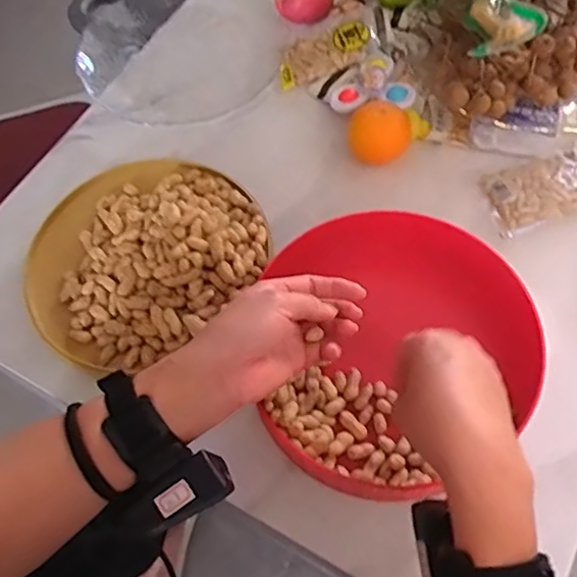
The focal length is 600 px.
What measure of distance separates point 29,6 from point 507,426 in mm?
1297

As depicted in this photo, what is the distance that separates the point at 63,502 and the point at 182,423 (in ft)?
0.295

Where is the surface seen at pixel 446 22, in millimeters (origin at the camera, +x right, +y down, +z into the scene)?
(185, -312, 706)

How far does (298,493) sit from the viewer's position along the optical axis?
503 millimetres

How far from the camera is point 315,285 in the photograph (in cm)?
48.0

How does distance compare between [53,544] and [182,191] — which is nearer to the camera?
[53,544]

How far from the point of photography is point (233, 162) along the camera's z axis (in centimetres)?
68.8

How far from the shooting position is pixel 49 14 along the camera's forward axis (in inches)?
50.86

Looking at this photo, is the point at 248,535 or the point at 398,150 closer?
the point at 398,150

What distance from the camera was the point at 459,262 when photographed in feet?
1.690

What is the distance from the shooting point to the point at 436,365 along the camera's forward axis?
1.243 feet

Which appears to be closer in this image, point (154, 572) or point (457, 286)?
point (457, 286)

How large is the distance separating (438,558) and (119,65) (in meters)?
0.640

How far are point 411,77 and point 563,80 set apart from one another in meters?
0.167

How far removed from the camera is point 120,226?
600mm

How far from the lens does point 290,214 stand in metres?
0.625

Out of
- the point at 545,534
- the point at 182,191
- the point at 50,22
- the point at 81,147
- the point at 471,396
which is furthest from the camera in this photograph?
the point at 50,22

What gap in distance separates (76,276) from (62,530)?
0.264 metres

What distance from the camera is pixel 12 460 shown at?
1.277ft

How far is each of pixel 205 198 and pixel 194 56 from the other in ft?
0.720

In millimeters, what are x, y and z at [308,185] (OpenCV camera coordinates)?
(21, -111, 646)

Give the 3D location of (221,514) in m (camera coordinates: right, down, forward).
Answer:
(-0.093, 0.315, 0.844)

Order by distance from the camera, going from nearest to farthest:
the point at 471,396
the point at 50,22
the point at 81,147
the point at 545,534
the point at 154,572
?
the point at 471,396
the point at 545,534
the point at 81,147
the point at 154,572
the point at 50,22
